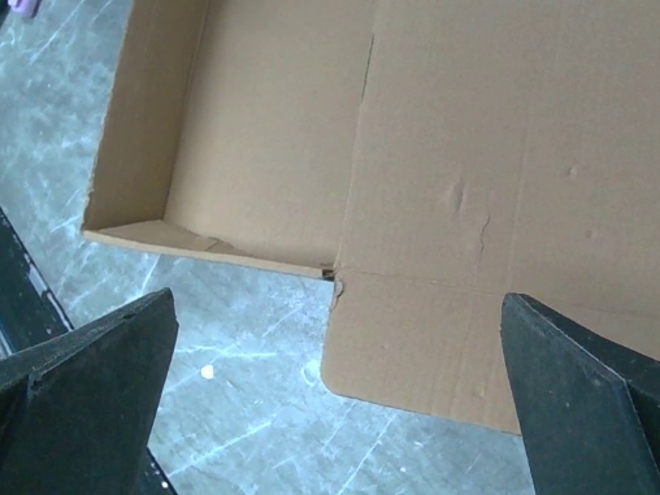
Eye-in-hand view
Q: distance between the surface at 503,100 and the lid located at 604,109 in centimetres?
4 centimeters

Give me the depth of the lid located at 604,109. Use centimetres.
23 centimeters

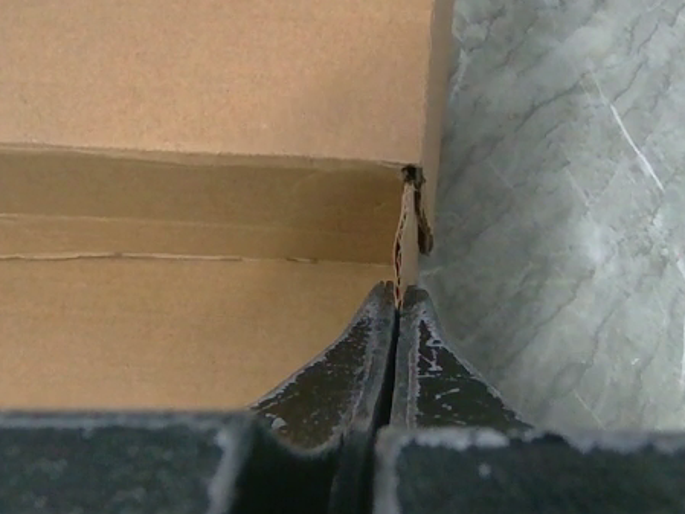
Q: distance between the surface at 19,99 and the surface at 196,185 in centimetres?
4 centimeters

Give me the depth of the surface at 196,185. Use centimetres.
15 centimeters

